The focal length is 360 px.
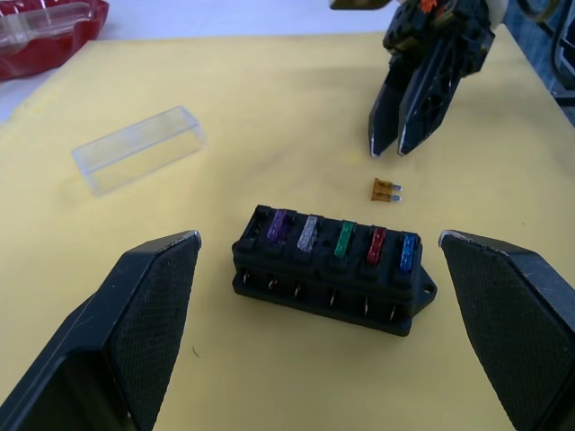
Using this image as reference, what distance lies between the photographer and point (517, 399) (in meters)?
0.07

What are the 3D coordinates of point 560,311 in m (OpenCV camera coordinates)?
(0.047, 0.016, 0.060)

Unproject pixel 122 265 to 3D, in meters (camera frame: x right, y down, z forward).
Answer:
(-0.034, 0.010, 0.072)

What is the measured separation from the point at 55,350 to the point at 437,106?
0.769 feet

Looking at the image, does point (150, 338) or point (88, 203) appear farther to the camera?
point (88, 203)

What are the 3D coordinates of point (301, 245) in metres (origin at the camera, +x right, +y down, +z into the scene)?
(0.006, 0.014, 0.171)

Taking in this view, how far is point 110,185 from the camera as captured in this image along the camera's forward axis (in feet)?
0.85

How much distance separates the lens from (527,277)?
68 millimetres

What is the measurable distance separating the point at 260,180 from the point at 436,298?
0.14 m

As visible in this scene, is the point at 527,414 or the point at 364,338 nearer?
the point at 527,414

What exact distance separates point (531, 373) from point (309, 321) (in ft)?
0.39

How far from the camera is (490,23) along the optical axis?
0.737 feet

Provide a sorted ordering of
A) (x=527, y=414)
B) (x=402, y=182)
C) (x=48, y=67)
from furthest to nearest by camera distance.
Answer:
(x=48, y=67) > (x=402, y=182) > (x=527, y=414)

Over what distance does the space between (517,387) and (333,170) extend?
0.20 meters

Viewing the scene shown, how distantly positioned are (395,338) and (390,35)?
20.5cm

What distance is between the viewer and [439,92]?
0.22m

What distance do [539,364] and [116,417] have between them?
76 mm

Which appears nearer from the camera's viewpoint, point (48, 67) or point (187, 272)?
point (187, 272)

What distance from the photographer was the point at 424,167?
0.25 m

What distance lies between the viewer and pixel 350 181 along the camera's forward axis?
24.3 cm

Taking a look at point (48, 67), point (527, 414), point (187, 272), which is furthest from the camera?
point (48, 67)

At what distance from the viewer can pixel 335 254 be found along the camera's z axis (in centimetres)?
16.4

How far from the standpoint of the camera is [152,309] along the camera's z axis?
0.229 feet
